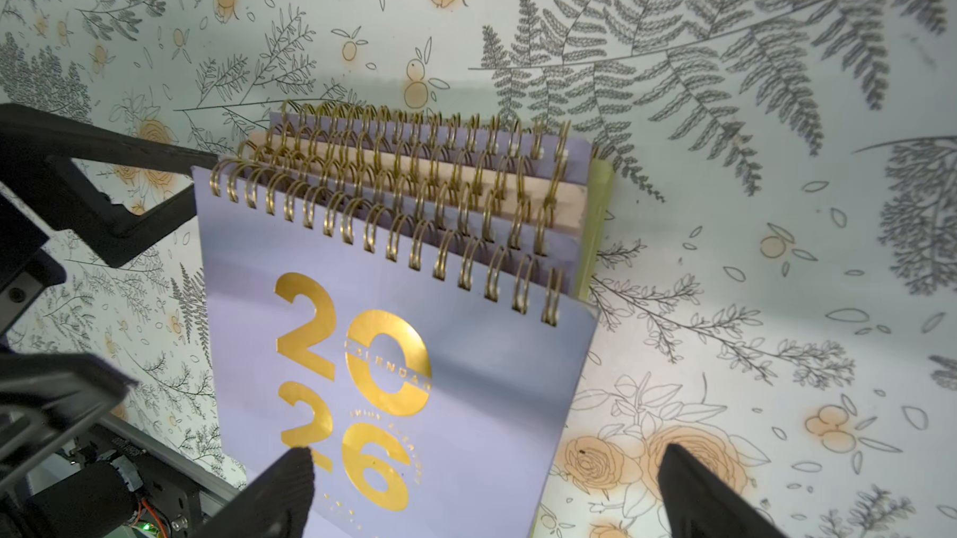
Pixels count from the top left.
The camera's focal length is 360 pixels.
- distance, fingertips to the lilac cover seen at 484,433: 2 cm
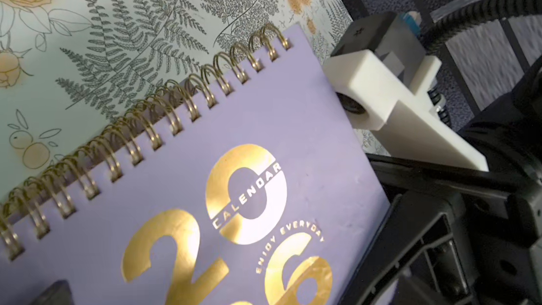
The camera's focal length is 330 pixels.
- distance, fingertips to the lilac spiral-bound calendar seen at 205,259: 2 cm
